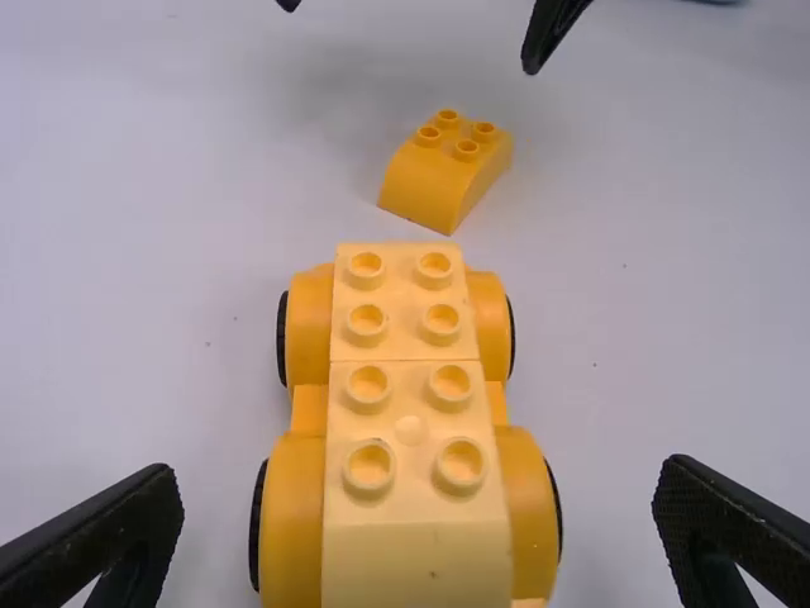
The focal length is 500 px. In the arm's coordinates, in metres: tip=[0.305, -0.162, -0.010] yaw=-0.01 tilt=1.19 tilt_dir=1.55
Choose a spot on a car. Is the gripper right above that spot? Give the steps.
Car: at (403, 424)
Spot straight below the gripper: (418, 488)
Error right in the picture ≈ -0.003 m
Error up in the picture ≈ 0.008 m
Picture right, in the arm's axes = (cos(yaw), sin(yaw)) = (cos(-0.01), sin(-0.01)) = (1.000, -0.010)
Picture up, in the arm's axes = (-sin(yaw), cos(yaw)) = (0.010, 1.000)
Move = error right × picture right + error up × picture up = -0.003 × (1.000, -0.010) + 0.008 × (0.010, 1.000) = (-0.003, 0.008) m
New position = tip + move = (0.305, -0.162) + (-0.003, 0.008) = (0.302, -0.154) m
Distance to move = √((-0.003)² + 0.008²) = 0.009 m
Lined up (within 0.02 m)? 0.009 < 0.02, so yes
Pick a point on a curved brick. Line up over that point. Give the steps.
Curved brick: at (446, 172)
Spot straight below the gripper: (418, 488)
Error right in the picture ≈ 0.011 m
Error up in the picture ≈ 0.119 m
Picture right, in the arm's axes = (cos(yaw), sin(yaw)) = (cos(-0.01), sin(-0.01)) = (1.000, -0.010)
Picture up, in the arm's axes = (-sin(yaw), cos(yaw)) = (0.010, 1.000)
Move = error right × picture right + error up × picture up = 0.011 × (1.000, -0.010) + 0.119 × (0.010, 1.000) = (0.012, 0.119) m
New position = tip + move = (0.305, -0.162) + (0.012, 0.119) = (0.317, -0.043) m
Distance to move = √(0.012² + 0.119²) = 0.120 m
Lined up before moving (within 0.02 m)? 0.120 ≥ 0.02, so no
